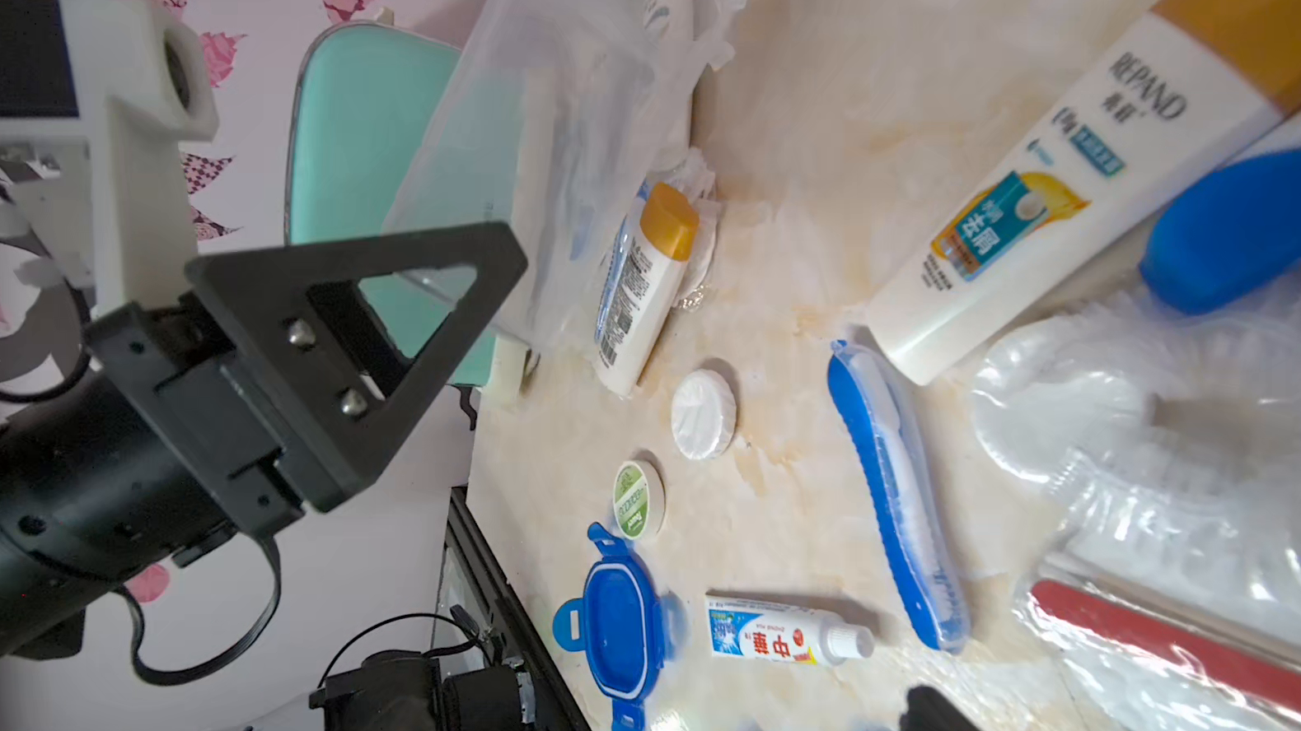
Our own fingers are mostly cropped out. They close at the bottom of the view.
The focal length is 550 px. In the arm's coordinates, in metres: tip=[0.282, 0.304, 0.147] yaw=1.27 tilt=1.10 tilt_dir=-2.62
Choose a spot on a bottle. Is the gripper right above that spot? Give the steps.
Bottle: pixel (1259, 30)
Spot straight below the gripper: (1028, 638)
Offset right in the picture: about 0.072 m
Offset up in the picture: about 0.133 m
Picture right, in the arm's axes = (cos(yaw), sin(yaw)) = (cos(1.27), sin(1.27)) = (0.296, 0.955)
Picture up, in the arm's axes = (-sin(yaw), cos(yaw)) = (-0.955, 0.296)
Move = offset right * picture right + offset up * picture up = 0.072 * (0.296, 0.955) + 0.133 * (-0.955, 0.296) = (-0.106, 0.108) m
Target = tip + move = (0.282, 0.304) + (-0.106, 0.108) = (0.176, 0.412) m
Distance to move = sqrt((-0.106)^2 + 0.108^2) = 0.151 m
Lined up (within 0.02 m)? 0.151 >= 0.02, so no
